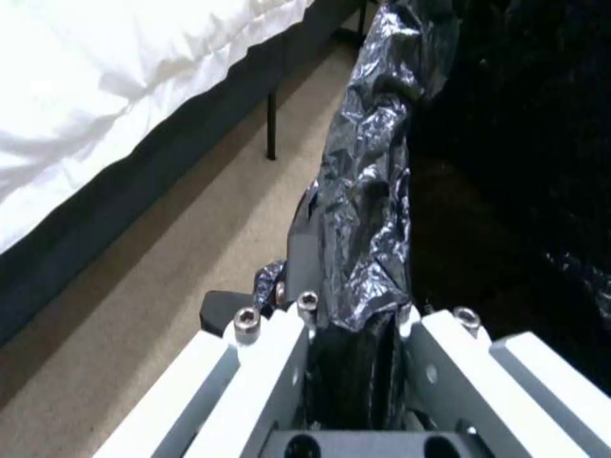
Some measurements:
For this image, determine the depth of pixel (x=65, y=428). Report lengths in meters.
0.488 meters

For this image, determine the depth of pixel (x=385, y=39). Report lengths in meters.
0.142 meters

For this image, determine the depth of pixel (x=560, y=374). Report lengths in meters.
0.068 meters

For this image, determine the depth of pixel (x=130, y=111). Report lengths in meters.
0.367 meters

For this image, determine the depth of pixel (x=109, y=61). Report lengths in meters.
0.324 meters

For this image, determine the depth of pixel (x=90, y=67). Report lengths in meters.
0.308 meters

What's the depth to pixel (x=312, y=46), in meters?
0.968 meters

What's the straight distance from pixel (x=90, y=67) over to pixel (x=385, y=39), in meters?
0.306 meters

